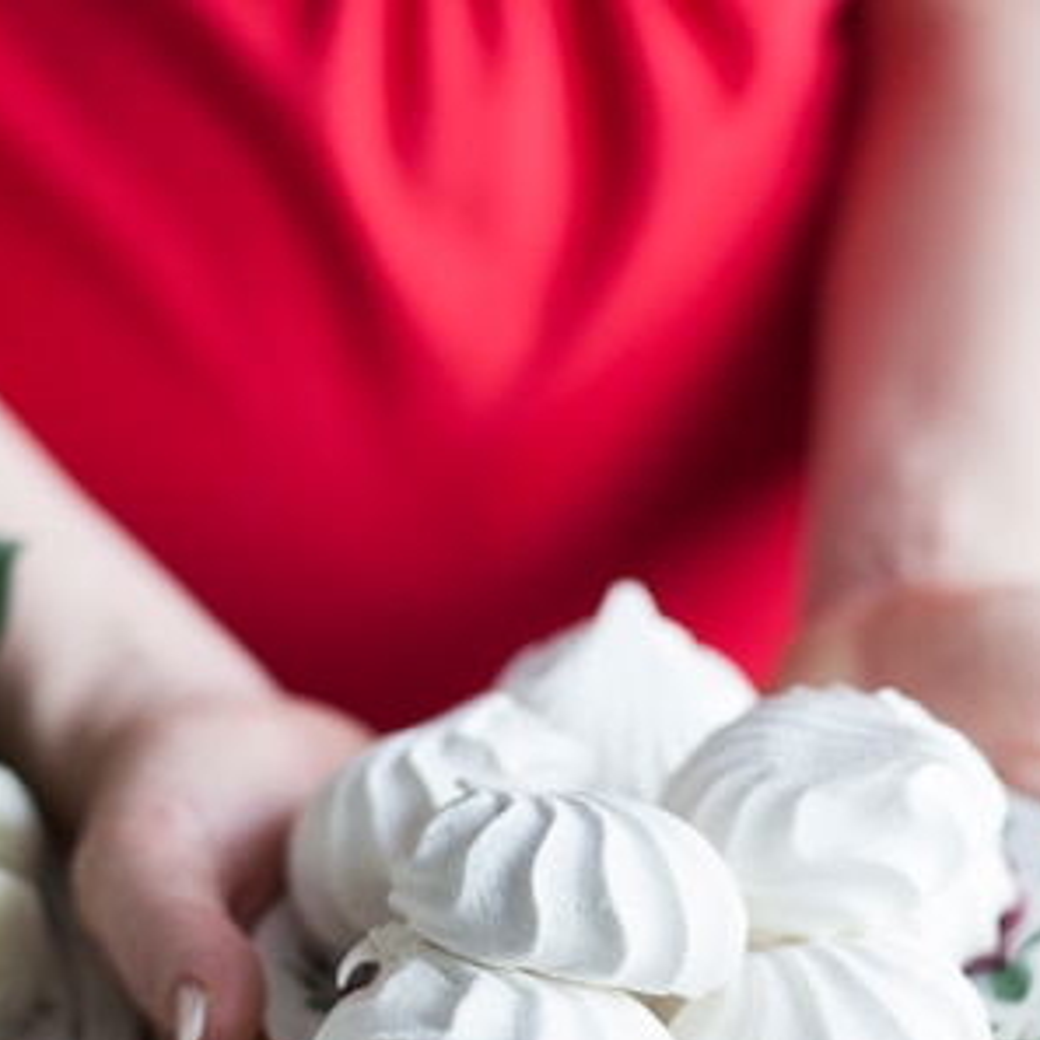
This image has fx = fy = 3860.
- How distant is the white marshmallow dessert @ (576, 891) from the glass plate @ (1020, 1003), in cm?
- I get 10.6 cm.
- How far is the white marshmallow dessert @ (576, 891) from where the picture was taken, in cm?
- It's about 69.7 cm away.
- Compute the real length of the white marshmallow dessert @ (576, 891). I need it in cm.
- It's about 6.5 cm long.
